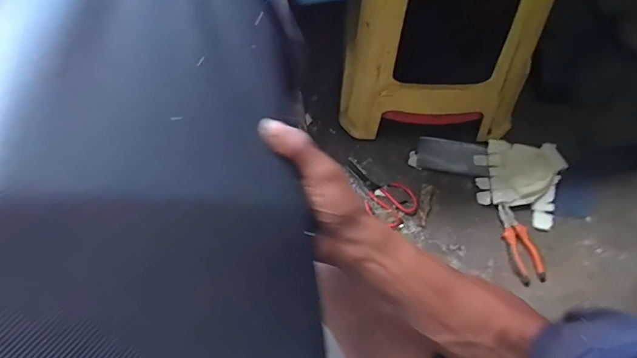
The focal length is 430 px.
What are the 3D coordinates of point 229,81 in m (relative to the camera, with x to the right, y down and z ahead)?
(-0.069, -0.076, 0.335)

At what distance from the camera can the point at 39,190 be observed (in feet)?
0.851

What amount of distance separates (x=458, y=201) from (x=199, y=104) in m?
0.694

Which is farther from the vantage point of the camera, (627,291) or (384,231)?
(627,291)

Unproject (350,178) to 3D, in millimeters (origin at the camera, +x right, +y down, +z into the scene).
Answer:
(68, -2, 919)

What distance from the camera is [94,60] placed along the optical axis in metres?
0.277

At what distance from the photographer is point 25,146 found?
257 millimetres

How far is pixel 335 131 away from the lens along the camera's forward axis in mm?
956

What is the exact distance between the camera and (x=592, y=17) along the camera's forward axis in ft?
3.903

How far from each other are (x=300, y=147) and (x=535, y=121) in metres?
0.748

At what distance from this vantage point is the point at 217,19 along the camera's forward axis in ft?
1.188

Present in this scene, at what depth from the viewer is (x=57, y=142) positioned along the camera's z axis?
0.872 feet

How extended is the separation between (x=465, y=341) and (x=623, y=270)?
0.628 metres

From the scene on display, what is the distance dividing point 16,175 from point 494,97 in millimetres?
778

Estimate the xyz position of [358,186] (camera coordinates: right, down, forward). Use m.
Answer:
(0.084, 0.016, 0.906)

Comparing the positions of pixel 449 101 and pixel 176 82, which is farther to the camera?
pixel 449 101

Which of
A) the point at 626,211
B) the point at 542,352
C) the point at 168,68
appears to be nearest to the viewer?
the point at 168,68

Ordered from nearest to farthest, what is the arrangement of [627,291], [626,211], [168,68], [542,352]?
[168,68] → [542,352] → [627,291] → [626,211]

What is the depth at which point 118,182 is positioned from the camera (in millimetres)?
285

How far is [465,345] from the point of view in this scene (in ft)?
1.345

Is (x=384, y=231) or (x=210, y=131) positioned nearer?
(x=210, y=131)

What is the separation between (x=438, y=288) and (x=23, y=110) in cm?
35.1

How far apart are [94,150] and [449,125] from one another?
76.2 cm
